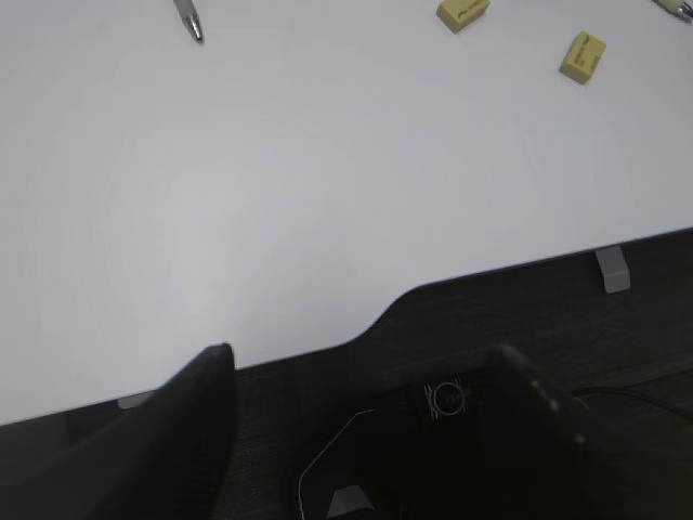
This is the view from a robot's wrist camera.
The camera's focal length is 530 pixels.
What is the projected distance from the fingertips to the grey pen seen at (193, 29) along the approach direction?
10.7 inches
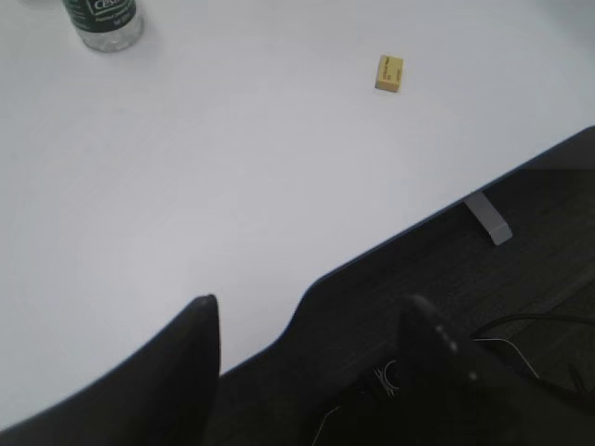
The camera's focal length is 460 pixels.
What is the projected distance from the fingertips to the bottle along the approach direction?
12.7 inches
